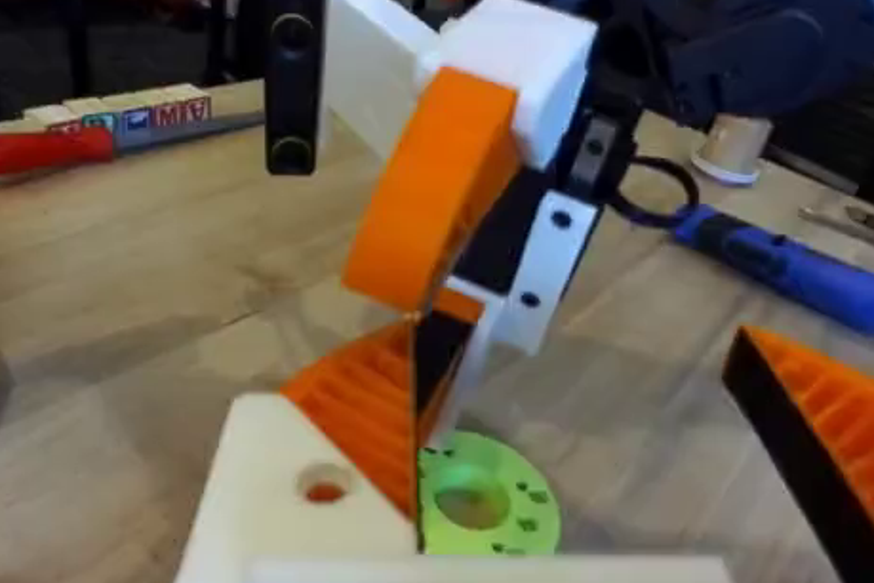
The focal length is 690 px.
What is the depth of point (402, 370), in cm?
14.6
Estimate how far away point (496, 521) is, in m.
0.337
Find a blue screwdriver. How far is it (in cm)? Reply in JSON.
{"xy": [838, 290], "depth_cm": 56.6}
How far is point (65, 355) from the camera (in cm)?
38.2
